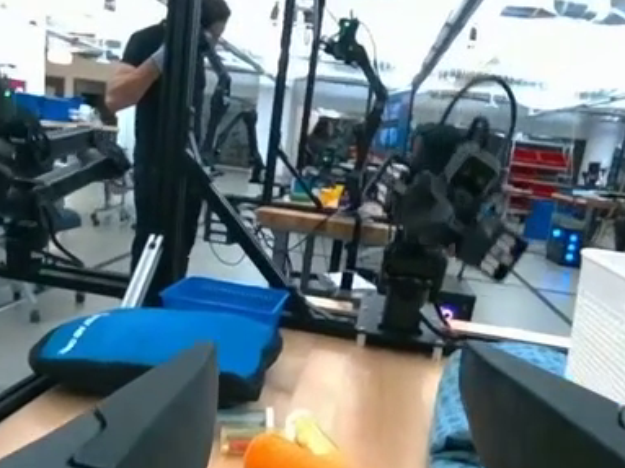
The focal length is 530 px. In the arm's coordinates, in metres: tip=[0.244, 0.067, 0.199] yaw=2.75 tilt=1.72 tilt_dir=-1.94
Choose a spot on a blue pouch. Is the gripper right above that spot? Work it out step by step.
Blue pouch: at (152, 346)
Spot straight below the gripper: below the image
Offset right in the image ≈ -0.138 m
Offset up in the image ≈ 0.390 m
Image right, in the arm's axes = (cos(yaw), sin(yaw)) = (cos(2.75), sin(2.75)) = (-0.924, 0.382)
Image up, in the arm's axes = (-sin(yaw), cos(yaw)) = (-0.382, -0.924)
Move = offset right × image right + offset up × image up = -0.138 × (-0.924, 0.382) + 0.390 × (-0.382, -0.924) = (-0.021, -0.413) m
Goal = tip + move = (0.244, 0.067) + (-0.021, -0.413) = (0.223, -0.346) m
Length of the move = √((-0.021)² + (-0.413)²) = 0.414 m
Lined up (within 0.02 m)? 0.414 ≥ 0.02, so no
